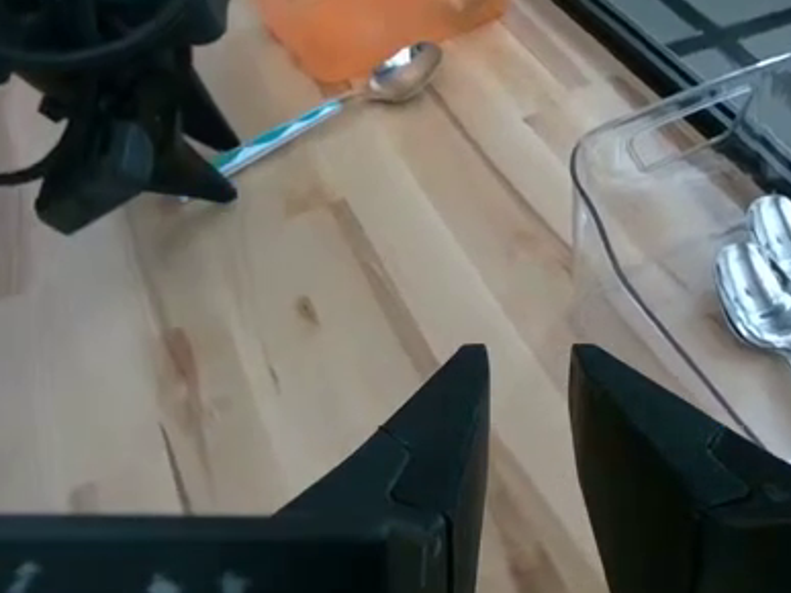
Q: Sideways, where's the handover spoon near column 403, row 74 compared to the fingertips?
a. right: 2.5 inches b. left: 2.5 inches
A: b. left: 2.5 inches
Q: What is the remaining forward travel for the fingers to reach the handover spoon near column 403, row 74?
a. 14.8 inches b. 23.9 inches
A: a. 14.8 inches
